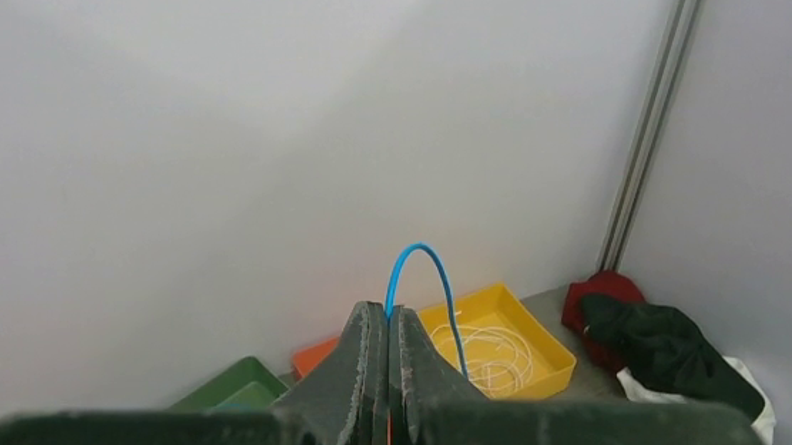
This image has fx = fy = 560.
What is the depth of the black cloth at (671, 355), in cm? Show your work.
True size ≈ 11.7 cm
Edges: (643, 386), (697, 327)
Size in the image = sqrt((697 - 643)^2 + (386 - 327)^2) = 80 px
Depth = focal length * true size / size in the image = 560 * 11.7 / 80 = 81.9 cm
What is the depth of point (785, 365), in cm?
76.4
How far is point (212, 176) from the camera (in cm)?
64.7
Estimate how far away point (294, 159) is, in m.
0.675
